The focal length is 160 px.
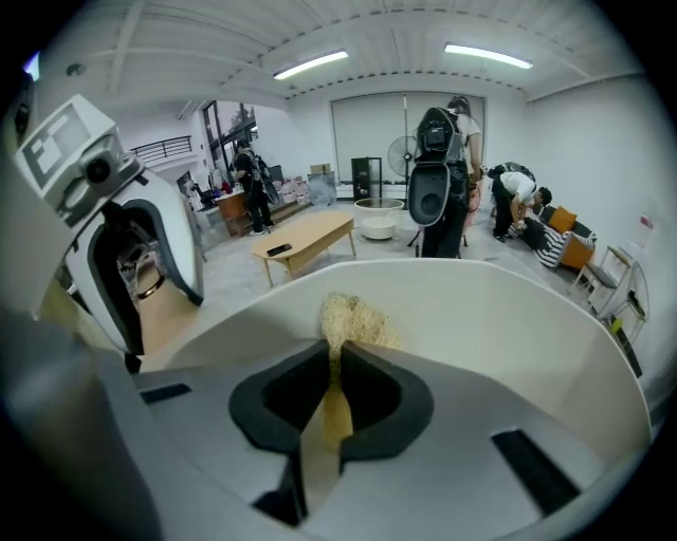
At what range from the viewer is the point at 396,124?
9.475 feet

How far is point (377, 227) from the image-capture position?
1911mm

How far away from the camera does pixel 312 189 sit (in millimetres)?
3929

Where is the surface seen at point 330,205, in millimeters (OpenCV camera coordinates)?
(-171, -1578, 4099)

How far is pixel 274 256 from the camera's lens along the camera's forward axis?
1.038 meters

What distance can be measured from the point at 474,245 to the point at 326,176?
3.523 m

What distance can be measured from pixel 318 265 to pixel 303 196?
10.143ft

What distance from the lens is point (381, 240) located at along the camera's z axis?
207.9 centimetres

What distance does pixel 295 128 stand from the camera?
361.6 centimetres

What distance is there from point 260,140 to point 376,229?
5115mm

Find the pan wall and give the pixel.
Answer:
(508,318)

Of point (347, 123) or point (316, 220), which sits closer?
point (316, 220)

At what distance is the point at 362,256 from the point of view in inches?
70.92

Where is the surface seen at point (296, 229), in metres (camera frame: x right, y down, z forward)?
(-0.350, -0.305, 1.350)

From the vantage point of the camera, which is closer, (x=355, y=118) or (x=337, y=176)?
(x=355, y=118)

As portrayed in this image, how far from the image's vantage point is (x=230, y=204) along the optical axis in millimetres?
2447

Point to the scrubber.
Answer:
[351,316]

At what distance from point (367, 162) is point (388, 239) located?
223.4cm
